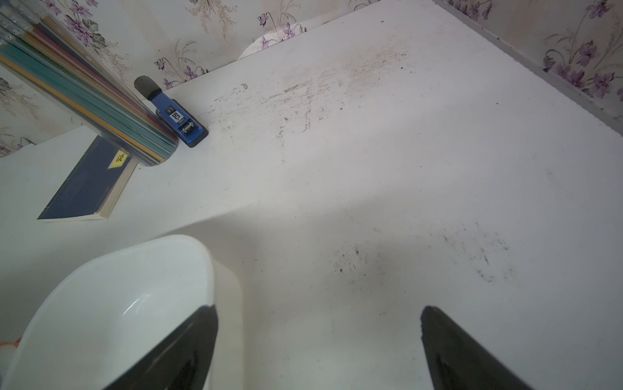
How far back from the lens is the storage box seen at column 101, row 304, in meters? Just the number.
0.200
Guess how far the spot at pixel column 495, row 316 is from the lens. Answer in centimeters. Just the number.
16.1
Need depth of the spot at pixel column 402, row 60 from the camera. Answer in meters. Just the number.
0.321
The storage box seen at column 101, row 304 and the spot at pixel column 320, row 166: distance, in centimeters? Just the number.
24.6
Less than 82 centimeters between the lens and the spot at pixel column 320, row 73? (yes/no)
yes
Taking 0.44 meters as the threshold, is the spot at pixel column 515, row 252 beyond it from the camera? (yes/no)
no
